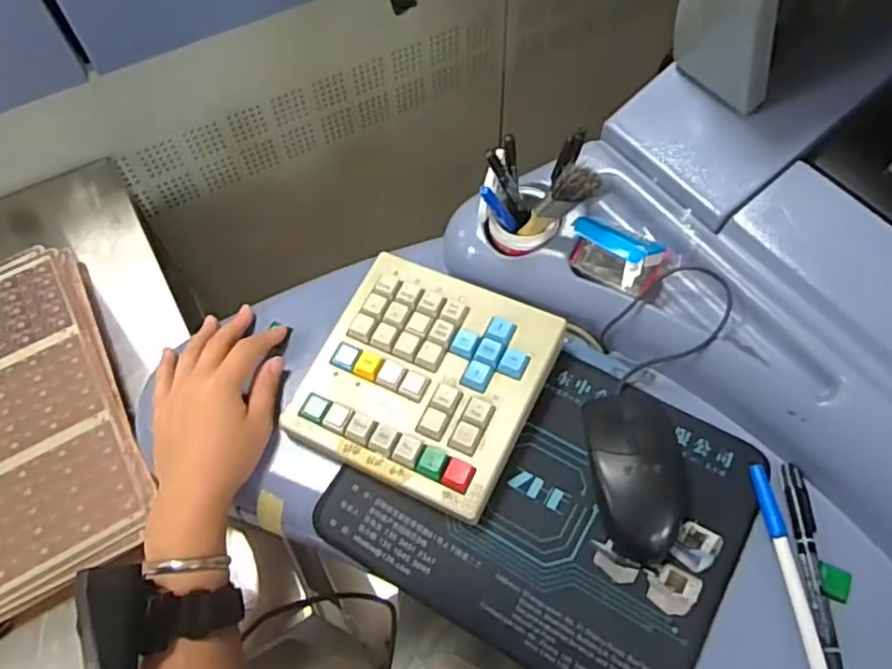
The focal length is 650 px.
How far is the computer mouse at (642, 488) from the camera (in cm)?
43.6
